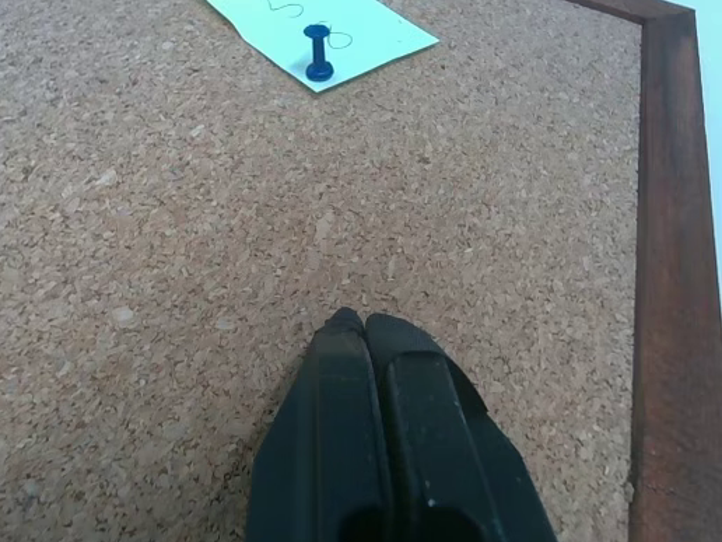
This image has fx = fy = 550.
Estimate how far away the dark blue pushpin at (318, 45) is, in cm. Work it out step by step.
True size: about 1.4 cm
Edge pixels: (318, 24), (320, 81)
Size in pixels = sqrt((320 - 318)^2 + (81 - 24)^2) = 57 px
Distance = focal length * true size / size in pixels = 550 * 1.4 / 57 = 13.5 cm
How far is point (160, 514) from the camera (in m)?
0.084
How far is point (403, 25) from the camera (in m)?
0.172
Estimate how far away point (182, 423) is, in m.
0.093
